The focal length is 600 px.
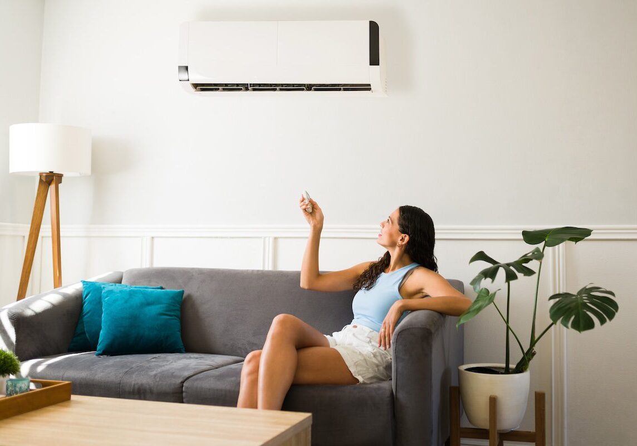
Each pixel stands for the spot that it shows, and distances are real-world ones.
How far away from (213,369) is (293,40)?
1685 millimetres

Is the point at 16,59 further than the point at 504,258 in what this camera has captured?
Yes

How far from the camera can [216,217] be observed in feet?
10.7

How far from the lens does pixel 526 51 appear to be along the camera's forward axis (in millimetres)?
2953

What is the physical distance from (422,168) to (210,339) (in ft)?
4.35

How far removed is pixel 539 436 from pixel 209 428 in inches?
53.1

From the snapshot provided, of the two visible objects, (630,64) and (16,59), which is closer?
(630,64)

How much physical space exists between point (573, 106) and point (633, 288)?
2.91ft

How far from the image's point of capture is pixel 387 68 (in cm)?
311

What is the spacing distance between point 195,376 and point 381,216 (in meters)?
1.29

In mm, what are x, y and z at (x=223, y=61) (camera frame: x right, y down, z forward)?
(-483, -823, 3074)

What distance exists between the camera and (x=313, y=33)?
305 centimetres

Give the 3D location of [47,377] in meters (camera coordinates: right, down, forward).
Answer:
(-1.02, 0.58, 2.28)

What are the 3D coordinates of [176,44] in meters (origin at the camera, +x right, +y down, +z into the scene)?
(-0.80, -1.00, 3.40)

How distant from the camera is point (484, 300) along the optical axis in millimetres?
1995

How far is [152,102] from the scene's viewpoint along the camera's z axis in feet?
11.1

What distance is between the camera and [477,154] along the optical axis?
2.97m

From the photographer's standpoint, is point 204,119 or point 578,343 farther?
point 204,119

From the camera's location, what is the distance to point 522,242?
2873 mm

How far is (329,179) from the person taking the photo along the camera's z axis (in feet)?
10.3

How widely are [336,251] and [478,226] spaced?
72 centimetres
